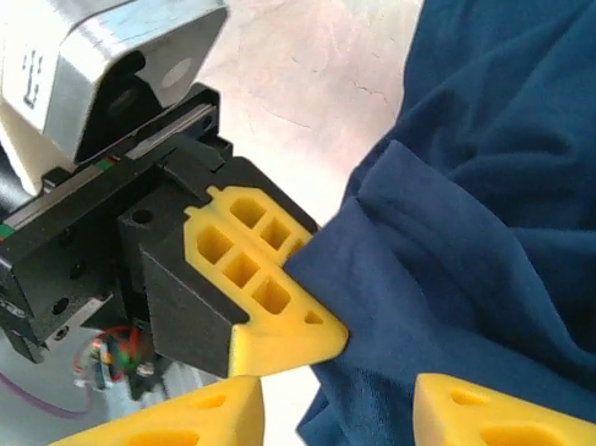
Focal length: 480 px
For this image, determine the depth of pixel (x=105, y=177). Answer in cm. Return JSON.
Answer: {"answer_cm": 14.8}
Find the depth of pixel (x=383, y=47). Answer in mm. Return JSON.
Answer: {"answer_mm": 362}
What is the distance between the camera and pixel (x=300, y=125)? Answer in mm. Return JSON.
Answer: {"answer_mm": 407}
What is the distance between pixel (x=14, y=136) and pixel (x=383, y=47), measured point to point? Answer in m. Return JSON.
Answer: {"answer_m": 0.291}
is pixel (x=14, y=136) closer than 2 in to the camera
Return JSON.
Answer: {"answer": false}
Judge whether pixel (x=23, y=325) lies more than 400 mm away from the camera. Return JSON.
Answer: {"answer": false}
